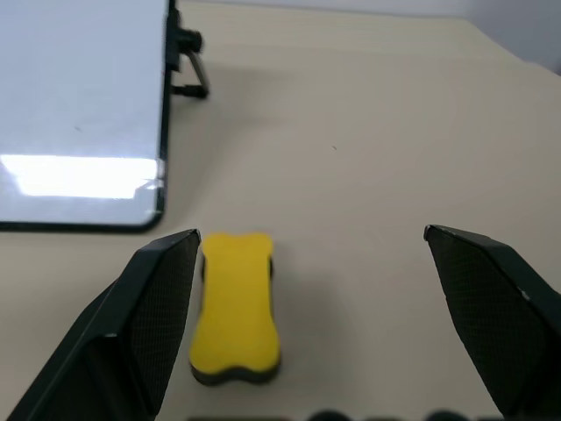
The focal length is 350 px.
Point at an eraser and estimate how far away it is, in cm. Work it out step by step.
Location: (234, 303)
Edge pixels: (234, 235), (234, 379)
Apparent span = 379 - 235 = 144 px
Real span ≈ 7.1 cm
Depth = focal length × real span / apparent span = 350 × 7.1 / 144 = 17.3 cm
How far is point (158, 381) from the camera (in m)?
0.071
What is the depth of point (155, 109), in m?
0.218
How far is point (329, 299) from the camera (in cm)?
18.3
